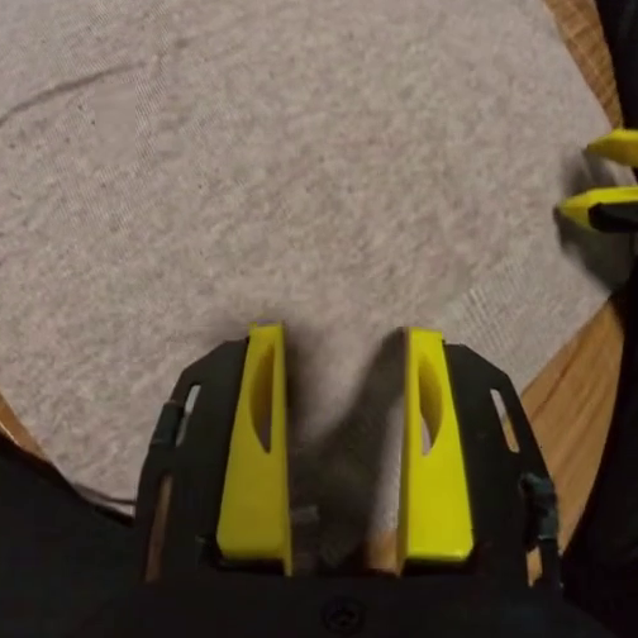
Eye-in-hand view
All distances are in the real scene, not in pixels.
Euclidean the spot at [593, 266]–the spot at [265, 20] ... 0.375 m.
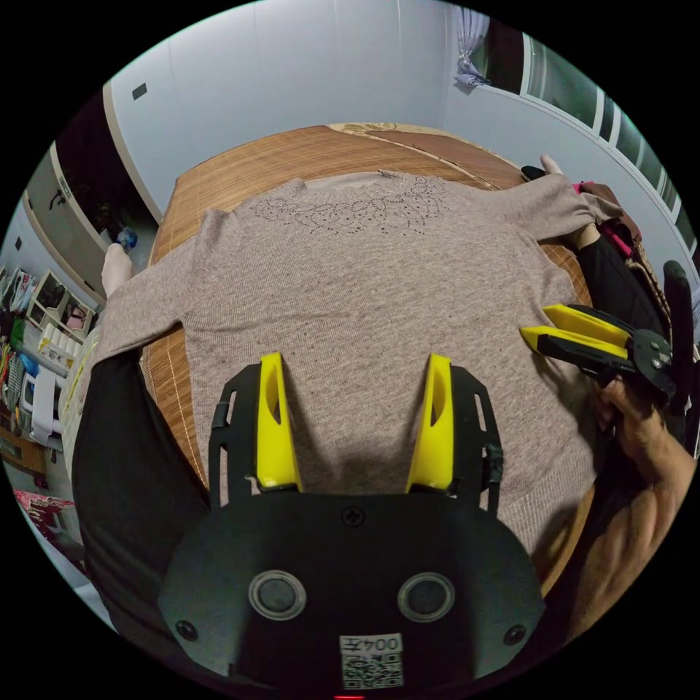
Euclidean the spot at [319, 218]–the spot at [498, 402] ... 0.396 m.
